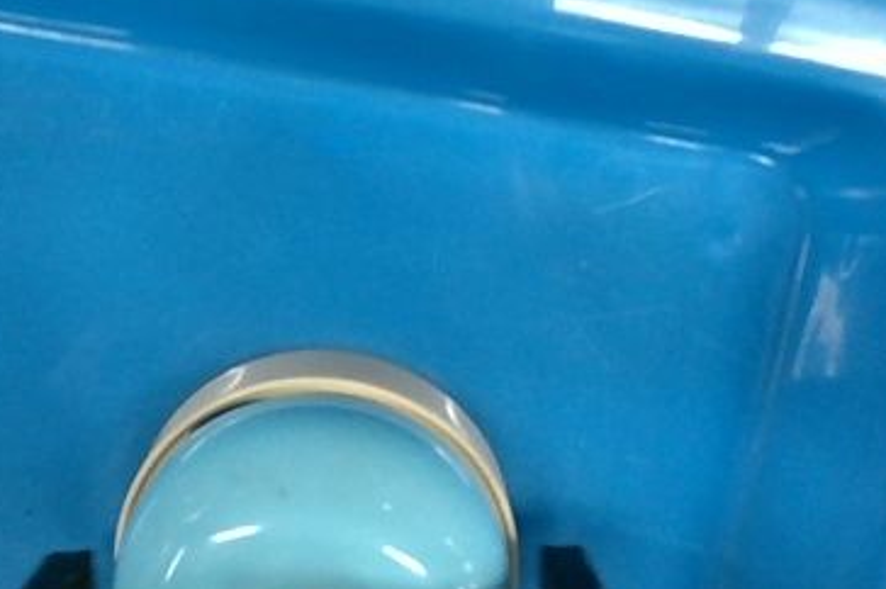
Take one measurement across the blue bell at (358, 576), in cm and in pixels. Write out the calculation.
Physical size ≈ 5.7 cm
Edge pixels: (113, 576), (519, 576)
Size in pixels = 519 − 113 = 406 px
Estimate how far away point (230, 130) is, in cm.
14.8
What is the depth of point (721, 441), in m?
0.155
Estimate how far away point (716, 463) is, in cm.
15.5
